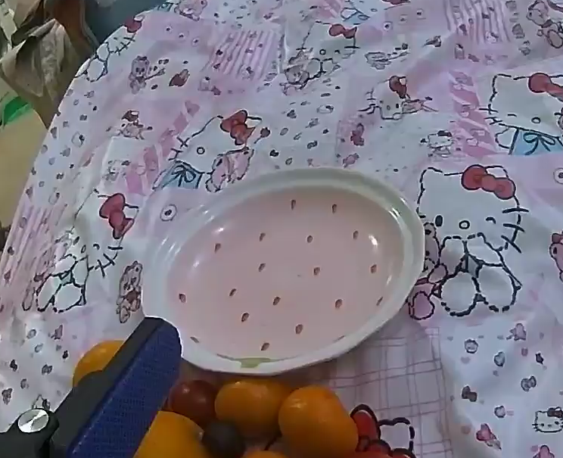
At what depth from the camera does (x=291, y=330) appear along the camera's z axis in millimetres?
297

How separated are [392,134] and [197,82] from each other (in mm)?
281

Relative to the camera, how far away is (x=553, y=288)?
0.259m

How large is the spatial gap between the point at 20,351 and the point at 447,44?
0.517 metres

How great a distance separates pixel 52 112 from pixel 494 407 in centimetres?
97.3

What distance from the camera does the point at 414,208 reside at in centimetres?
33.4

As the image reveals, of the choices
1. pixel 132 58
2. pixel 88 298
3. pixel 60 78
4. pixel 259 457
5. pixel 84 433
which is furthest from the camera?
pixel 60 78

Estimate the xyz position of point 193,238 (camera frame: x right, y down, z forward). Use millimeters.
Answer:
(-71, 8, 371)

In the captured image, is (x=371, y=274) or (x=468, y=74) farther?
(x=468, y=74)

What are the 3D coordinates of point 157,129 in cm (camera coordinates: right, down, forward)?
(-14.6, -11.2, 52.1)

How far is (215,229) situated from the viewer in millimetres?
382

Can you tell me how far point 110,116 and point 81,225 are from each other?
0.200m

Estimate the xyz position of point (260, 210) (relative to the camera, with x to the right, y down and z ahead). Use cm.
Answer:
(-1.7, -1.6, 39.0)

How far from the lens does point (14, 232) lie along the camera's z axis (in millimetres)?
479

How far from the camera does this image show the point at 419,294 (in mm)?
281

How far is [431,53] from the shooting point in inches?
18.12

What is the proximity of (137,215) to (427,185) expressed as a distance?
257 mm

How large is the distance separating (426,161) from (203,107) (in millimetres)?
293

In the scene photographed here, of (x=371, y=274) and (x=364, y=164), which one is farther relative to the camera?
(x=364, y=164)

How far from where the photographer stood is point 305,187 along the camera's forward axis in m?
0.385

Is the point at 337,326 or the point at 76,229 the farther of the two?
the point at 76,229

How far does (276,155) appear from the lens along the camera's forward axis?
0.425m

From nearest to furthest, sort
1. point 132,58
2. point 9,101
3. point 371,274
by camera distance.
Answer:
1. point 371,274
2. point 132,58
3. point 9,101
